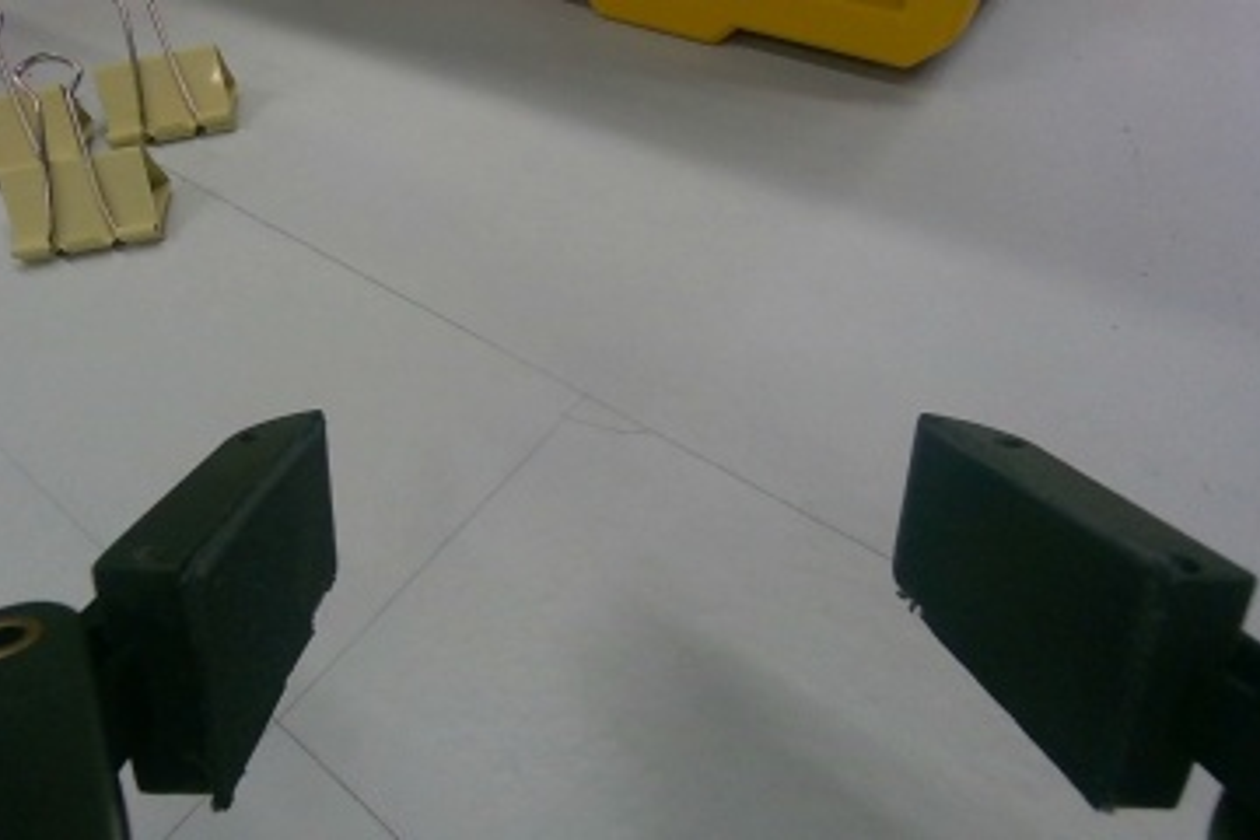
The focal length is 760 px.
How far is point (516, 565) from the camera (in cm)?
15.2
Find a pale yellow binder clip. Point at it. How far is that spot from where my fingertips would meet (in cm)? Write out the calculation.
Where the fingertips would meet: at (605, 463), depth ≈ 11.2 cm
Pale yellow binder clip: at (166, 96), depth ≈ 25.4 cm
Ahead = object depth − fingertip depth = 25.4 − 11.2 = 14.2 cm
Right of the fingertips ≈ -13.6 cm
Down from the fingertips ≈ -11.5 cm
Straight-line distance = √(ahead² + right² + down²) = √(14.2² + (-13.6)² + (-11.5)²) = 22.8 cm
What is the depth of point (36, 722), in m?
0.053
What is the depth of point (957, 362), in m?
0.178
